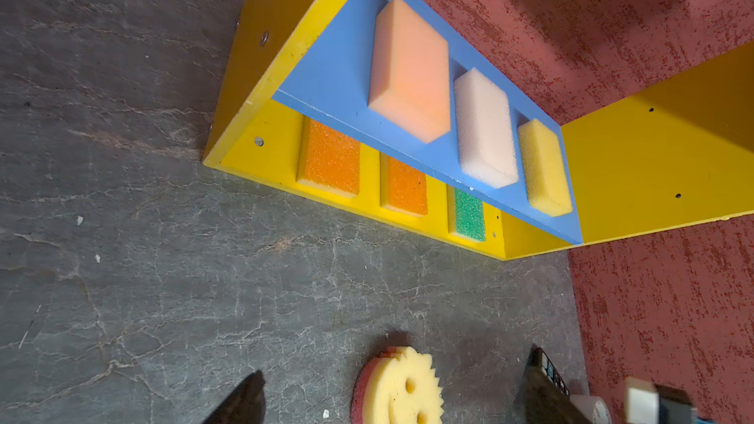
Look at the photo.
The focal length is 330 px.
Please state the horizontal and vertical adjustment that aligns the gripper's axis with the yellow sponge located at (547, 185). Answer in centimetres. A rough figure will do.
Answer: Right by 20 cm and down by 8 cm.
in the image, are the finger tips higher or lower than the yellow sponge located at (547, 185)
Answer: Lower.
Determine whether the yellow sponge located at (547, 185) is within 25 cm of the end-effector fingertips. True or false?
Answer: False.
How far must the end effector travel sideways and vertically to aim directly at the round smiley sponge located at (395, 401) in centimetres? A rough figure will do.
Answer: Right by 0 cm and down by 24 cm.
